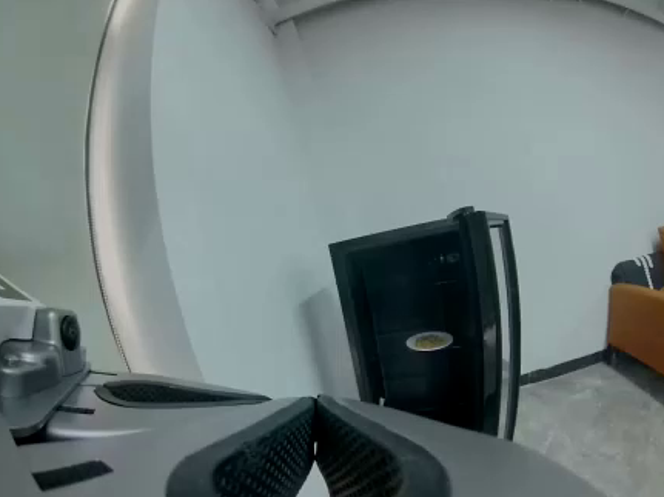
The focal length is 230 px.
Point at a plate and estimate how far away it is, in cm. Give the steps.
Position in the image: (430, 340)
Opposite edges: (405, 341), (452, 341)
Size in the image = 452 - 405 = 47 px
Actual size ≈ 15.8 cm
Depth = focal length × actual size / size in the image = 230 × 15.8 / 47 = 77.3 cm
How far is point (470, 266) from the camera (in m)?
0.54
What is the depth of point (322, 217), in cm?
134.3
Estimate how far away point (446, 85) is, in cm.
104.4
